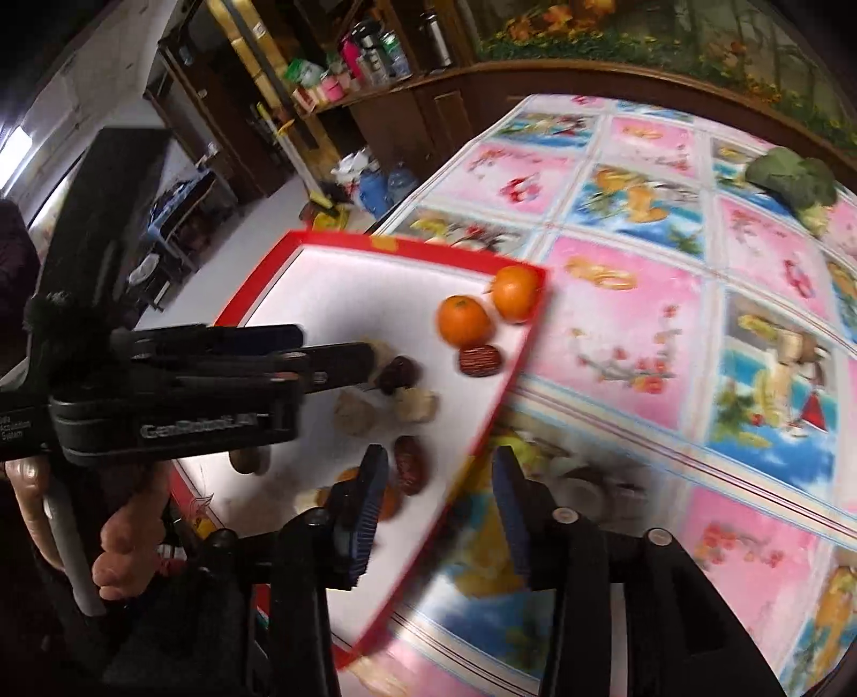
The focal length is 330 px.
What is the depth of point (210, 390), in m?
0.071
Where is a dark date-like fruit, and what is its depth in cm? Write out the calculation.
Pixel: (408, 455)
Edge pixels: (406, 435), (416, 493)
Size in pixels = √((416 - 406)² + (493 - 435)²) = 59 px
True size ≈ 3.2 cm
Depth = focal length · true size / size in pixels = 330 · 3.2 / 59 = 17.9 cm
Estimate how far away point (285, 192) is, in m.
2.690
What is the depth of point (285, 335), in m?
0.179
